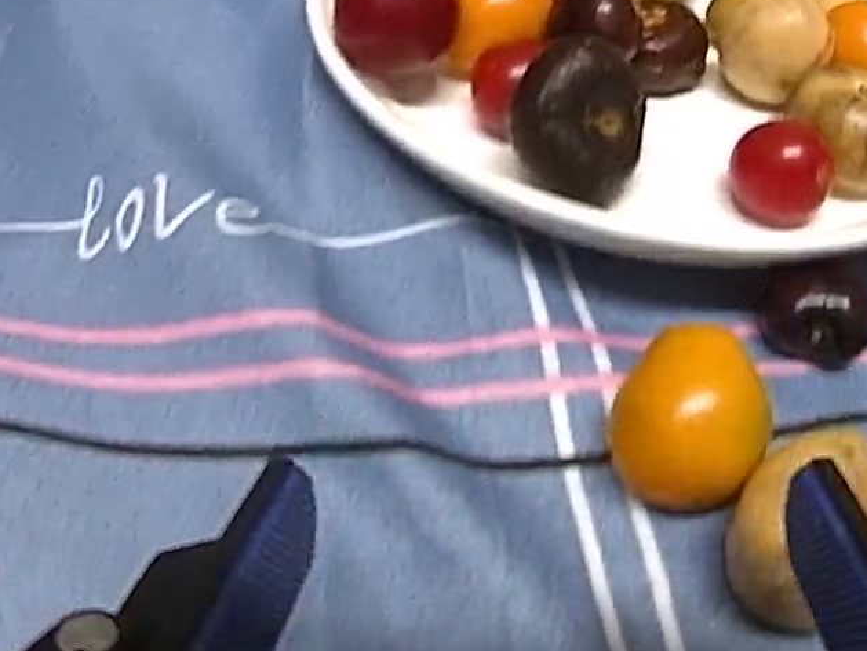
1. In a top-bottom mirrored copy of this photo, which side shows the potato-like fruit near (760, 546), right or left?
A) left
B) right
B
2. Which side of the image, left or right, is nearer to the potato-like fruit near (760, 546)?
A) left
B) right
B
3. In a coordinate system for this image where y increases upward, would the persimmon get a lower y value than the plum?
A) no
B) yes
B
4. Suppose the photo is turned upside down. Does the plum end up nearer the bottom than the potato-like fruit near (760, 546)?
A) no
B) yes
B
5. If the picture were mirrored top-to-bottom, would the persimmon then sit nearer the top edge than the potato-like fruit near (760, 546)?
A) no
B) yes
A
